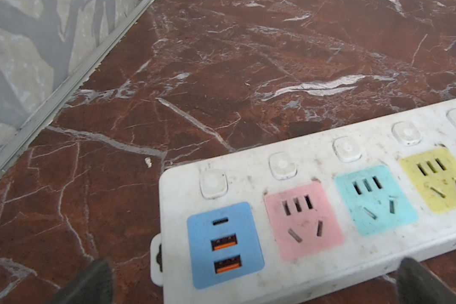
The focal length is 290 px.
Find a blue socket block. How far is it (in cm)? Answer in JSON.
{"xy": [223, 240], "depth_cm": 15.2}
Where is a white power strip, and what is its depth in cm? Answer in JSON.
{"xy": [288, 220], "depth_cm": 15.7}
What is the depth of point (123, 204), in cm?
19.2
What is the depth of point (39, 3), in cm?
30.3
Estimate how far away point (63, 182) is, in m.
0.202
